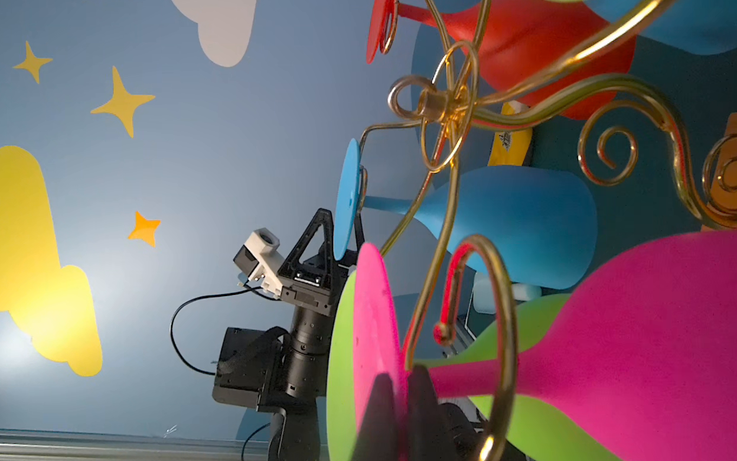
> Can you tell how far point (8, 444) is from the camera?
~779 millimetres
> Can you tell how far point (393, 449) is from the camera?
~75 millimetres
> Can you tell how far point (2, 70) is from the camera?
~655 millimetres
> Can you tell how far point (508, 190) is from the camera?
~275 millimetres
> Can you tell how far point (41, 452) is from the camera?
~789 millimetres
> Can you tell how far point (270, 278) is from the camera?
~498 millimetres
